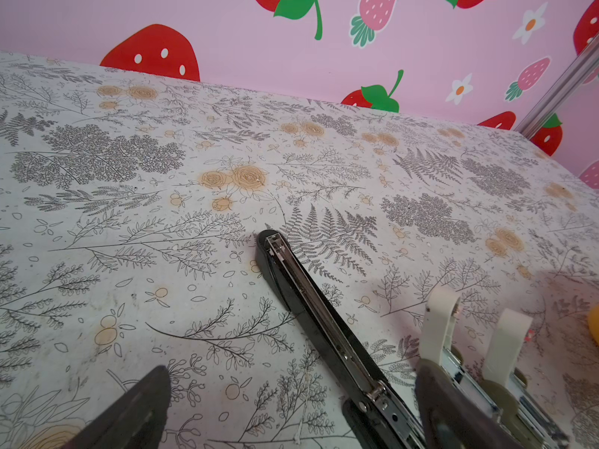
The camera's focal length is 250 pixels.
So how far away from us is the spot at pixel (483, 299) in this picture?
0.273 meters from the camera.
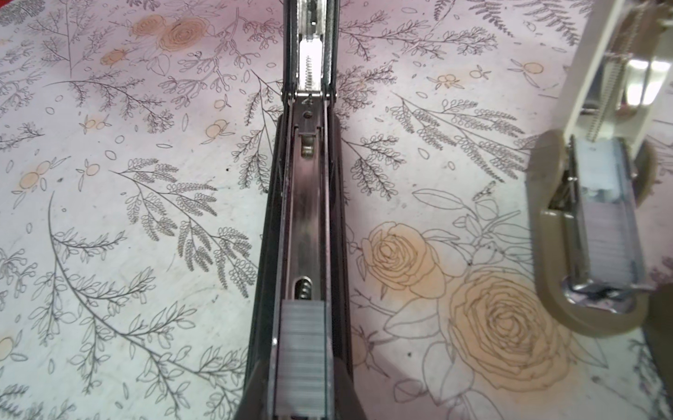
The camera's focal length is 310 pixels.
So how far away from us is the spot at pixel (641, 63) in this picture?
0.110 meters from the camera.
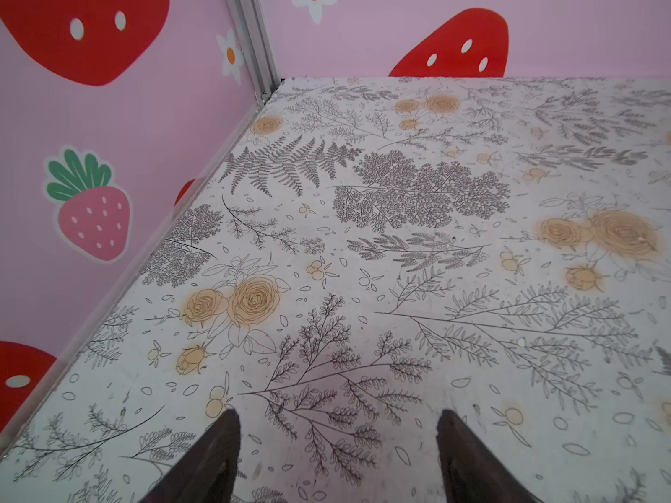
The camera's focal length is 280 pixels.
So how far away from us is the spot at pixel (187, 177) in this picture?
0.354 meters from the camera.
